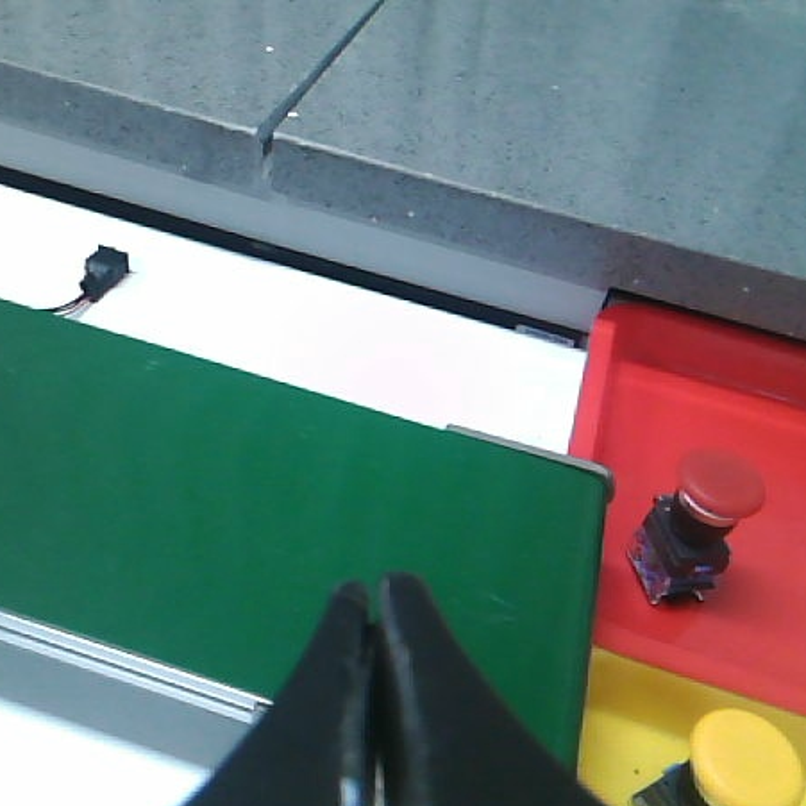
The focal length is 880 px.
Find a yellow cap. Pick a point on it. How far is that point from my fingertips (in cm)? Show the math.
Where the fingertips would meet: pixel (392, 650), depth ~ 11.7 cm
Yellow cap: pixel (742, 760), depth ~ 29.8 cm
Ahead = object depth - fingertip depth = 29.8 - 11.7 = 18.1 cm
Right of the fingertips ~ 12.2 cm
Down from the fingertips ~ 8.6 cm
Total distance = sqrt(ahead**2 + right**2 + down**2) = sqrt(18.1**2 + 12.2**2 + 8.6**2) = 23.5 cm
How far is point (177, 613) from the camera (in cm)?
32.0
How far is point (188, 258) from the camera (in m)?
0.577
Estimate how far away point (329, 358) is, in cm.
52.7
